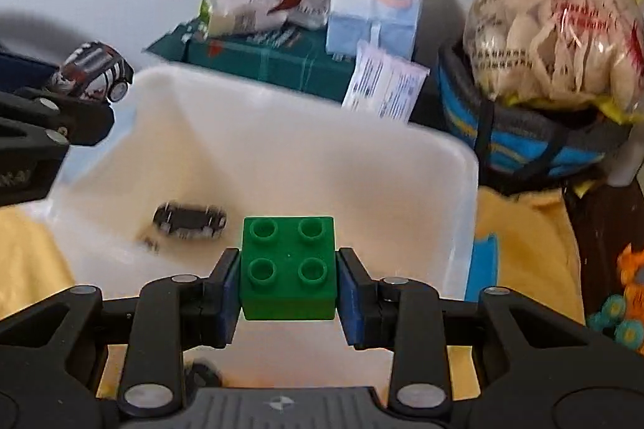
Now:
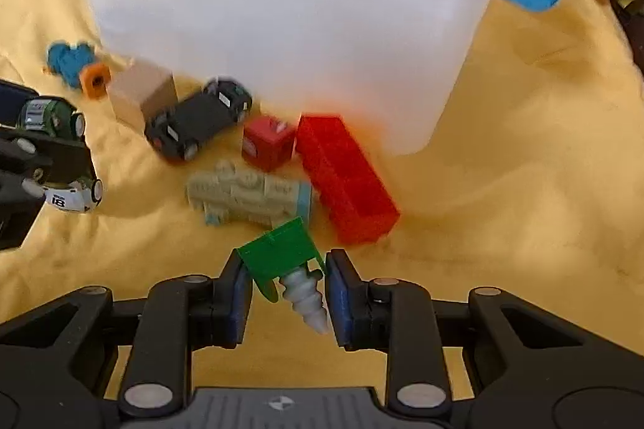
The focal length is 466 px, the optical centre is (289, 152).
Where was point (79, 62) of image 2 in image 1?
hidden
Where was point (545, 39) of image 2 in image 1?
hidden
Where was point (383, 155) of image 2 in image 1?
hidden
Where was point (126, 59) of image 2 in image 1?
hidden
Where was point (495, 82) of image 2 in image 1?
hidden
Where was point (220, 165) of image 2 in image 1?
out of view
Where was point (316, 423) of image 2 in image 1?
on the gripper
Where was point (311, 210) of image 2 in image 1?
out of view
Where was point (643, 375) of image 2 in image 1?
on the gripper
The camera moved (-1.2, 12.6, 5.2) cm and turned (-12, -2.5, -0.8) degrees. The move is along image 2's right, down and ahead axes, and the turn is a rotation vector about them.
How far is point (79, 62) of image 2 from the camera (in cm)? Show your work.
Match in image 1: hidden, so can't triangulate
Depth ≈ 28.1 cm
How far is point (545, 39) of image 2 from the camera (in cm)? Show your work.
Match in image 1: hidden, so can't triangulate
Depth ≈ 33.2 cm
